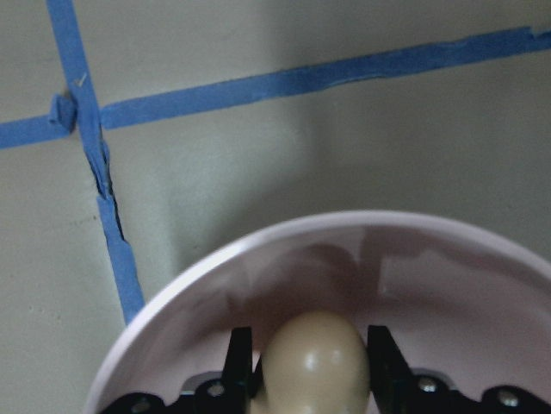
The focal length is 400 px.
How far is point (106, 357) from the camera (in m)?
0.17
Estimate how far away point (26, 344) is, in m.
0.17
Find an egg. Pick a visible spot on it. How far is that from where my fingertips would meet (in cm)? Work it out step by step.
Where the fingertips would meet: pixel (308, 351), depth ~ 16.0 cm
Egg: pixel (314, 358), depth ~ 12.8 cm
Ahead = object depth - fingertip depth = 12.8 - 16.0 = -3.2 cm
Right of the fingertips ~ -0.1 cm
Down from the fingertips ~ -1.0 cm
Straight-line distance = sqrt(ahead**2 + right**2 + down**2) = sqrt((-3.2)**2 + (-0.1)**2 + (-1.0)**2) = 3.4 cm
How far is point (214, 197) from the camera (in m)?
0.16
